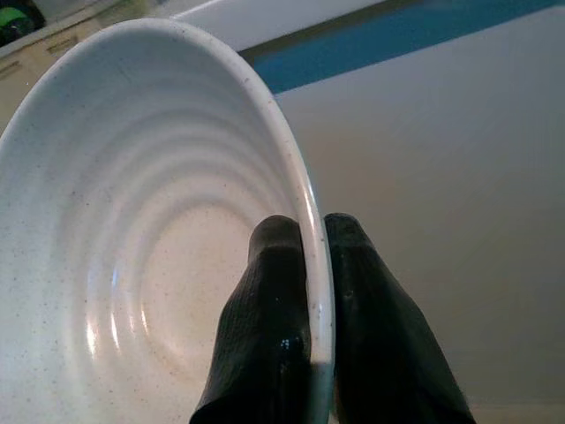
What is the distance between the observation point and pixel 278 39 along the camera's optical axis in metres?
0.255

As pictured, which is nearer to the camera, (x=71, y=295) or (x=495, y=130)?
(x=71, y=295)

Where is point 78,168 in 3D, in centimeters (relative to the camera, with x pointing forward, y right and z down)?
(14.7, -8.3, -1.6)

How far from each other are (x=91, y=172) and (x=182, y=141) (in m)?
0.044

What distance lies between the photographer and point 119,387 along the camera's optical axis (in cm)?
14.3

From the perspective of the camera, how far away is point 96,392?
0.471 ft

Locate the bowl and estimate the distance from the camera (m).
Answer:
(150,230), 0.150 m

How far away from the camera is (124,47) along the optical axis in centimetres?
10.8

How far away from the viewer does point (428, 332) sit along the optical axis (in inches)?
2.40

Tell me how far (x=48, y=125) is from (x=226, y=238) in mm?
79

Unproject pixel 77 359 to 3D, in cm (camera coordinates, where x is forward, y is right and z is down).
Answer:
(14.9, -8.5, 6.3)

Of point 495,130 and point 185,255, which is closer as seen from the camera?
point 185,255

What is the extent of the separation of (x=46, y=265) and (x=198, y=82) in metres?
0.106

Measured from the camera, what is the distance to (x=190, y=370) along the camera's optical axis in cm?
13.5

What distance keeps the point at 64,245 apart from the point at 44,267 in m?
0.012

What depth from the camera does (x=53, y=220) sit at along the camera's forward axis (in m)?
0.152

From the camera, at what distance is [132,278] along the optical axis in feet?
0.501

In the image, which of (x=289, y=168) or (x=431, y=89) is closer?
(x=289, y=168)
